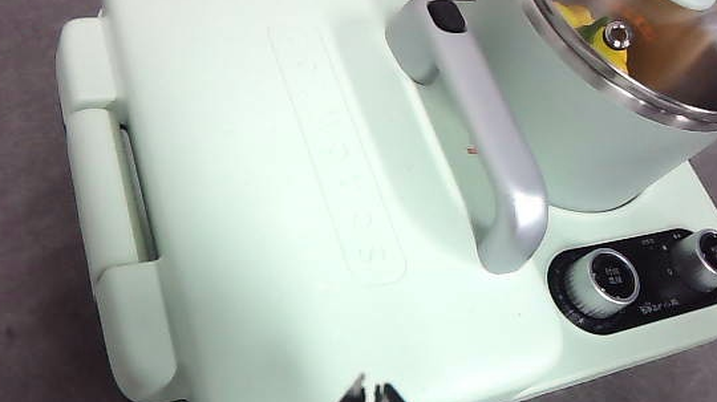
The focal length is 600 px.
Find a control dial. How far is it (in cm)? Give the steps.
Pixel: (602, 283)
Endpoints: (572, 302), (630, 265)
Apparent span = √((630 - 572)² + (302 - 265)²) = 69 px
Physical span ≈ 3.8 cm
Distance from the camera = focal length × physical span / apparent span = 600 × 3.8 / 69 = 33.0 cm
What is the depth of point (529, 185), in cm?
25.5
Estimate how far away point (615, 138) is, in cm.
30.1
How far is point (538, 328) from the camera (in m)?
0.27
